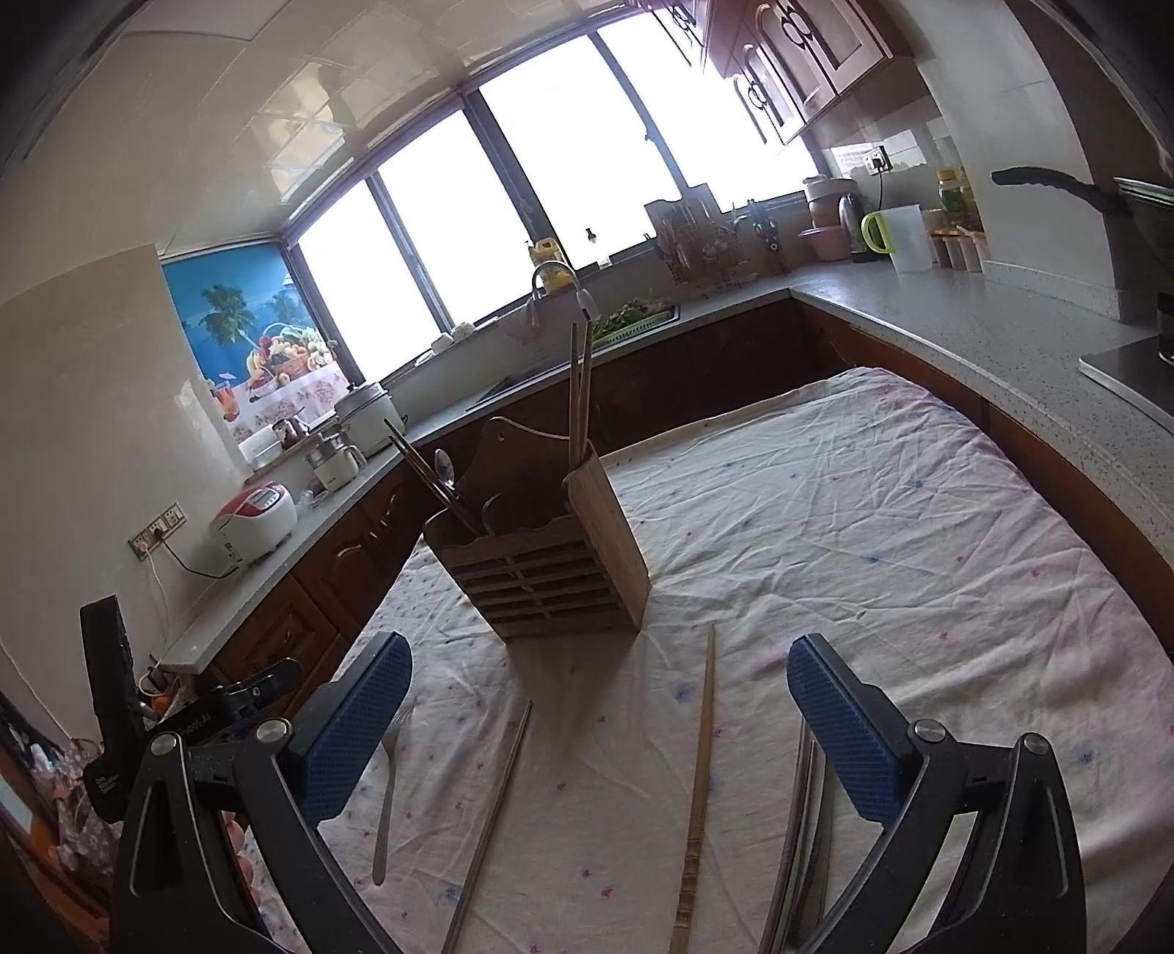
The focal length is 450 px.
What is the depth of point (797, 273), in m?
1.272
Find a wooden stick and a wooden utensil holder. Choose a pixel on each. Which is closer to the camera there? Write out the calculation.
Wooden stick: at (695, 820), depth ~ 19.7 cm
Wooden utensil holder: at (572, 574), depth ~ 33.8 cm
Comparison: 19.7 < 33.8
Answer: wooden stick
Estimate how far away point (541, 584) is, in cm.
35.2
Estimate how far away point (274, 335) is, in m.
1.758
